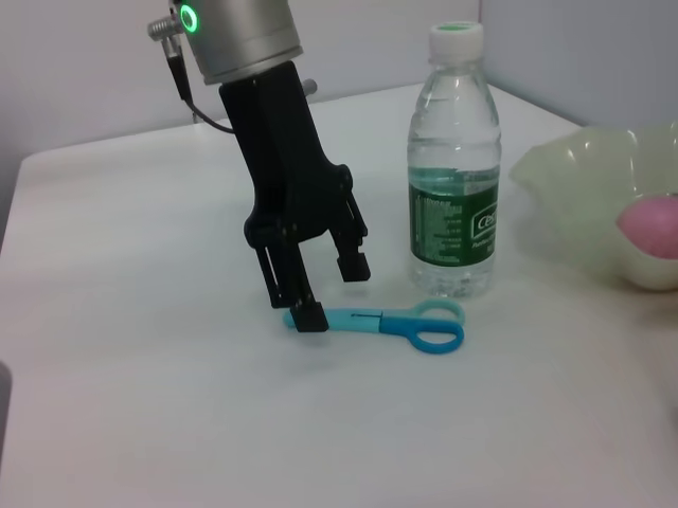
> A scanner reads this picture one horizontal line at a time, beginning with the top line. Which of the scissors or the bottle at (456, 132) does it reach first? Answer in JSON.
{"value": "the bottle"}
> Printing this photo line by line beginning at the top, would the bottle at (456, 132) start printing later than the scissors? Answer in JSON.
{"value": "no"}
